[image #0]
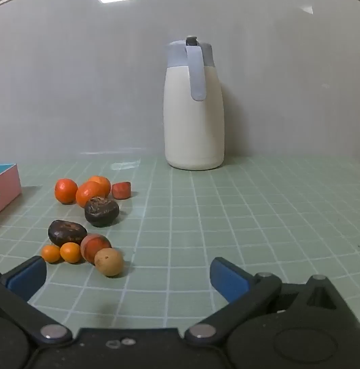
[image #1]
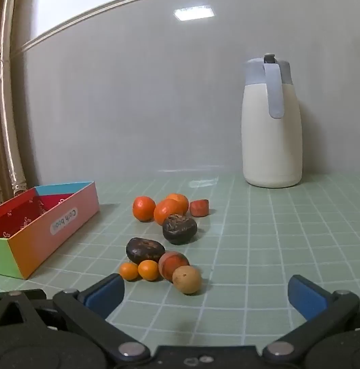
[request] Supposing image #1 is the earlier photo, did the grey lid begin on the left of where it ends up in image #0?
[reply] no
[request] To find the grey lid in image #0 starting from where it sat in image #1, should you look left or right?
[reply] left
